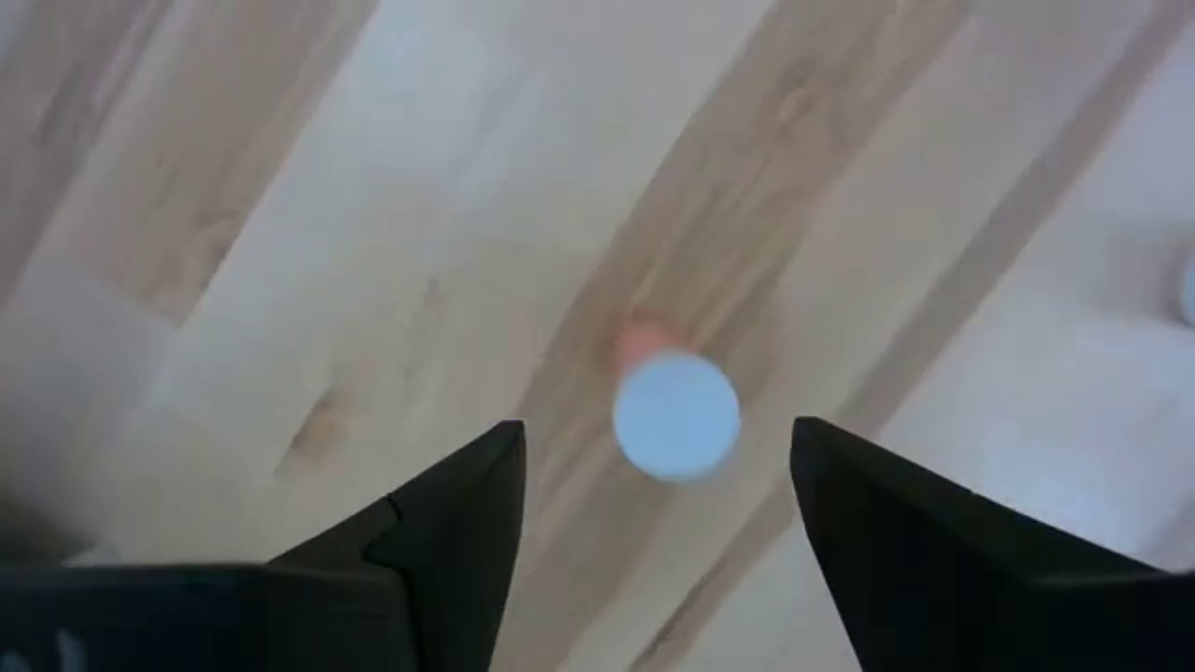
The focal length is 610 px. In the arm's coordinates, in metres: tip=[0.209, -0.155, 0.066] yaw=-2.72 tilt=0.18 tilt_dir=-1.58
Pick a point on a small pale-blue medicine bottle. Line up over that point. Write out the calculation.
Small pale-blue medicine bottle: at (676, 415)
Going straight down, the gripper lands at: (647, 420)
Offset right in the picture ≈ 0.007 m
Offset up in the picture ≈ 0.000 m
Picture right, in the arm's axes = (cos(yaw), sin(yaw)) = (cos(-2.72), sin(-2.72)) = (-0.912, -0.409)
Picture up, in the arm's axes = (-sin(yaw), cos(yaw)) = (0.409, -0.912)
Move = offset right · picture right + offset up · picture up = 0.007 · (-0.912, -0.409) + 0.000 · (0.409, -0.912) = (-0.006, -0.003) m
Target = tip + move = (0.209, -0.155) + (-0.006, -0.003) = (0.203, -0.158) m
Length of the move = √((-0.006)² + (-0.003)²) = 0.007 m
Already lined up (within 0.02 m)? 0.007 < 0.02, so yes
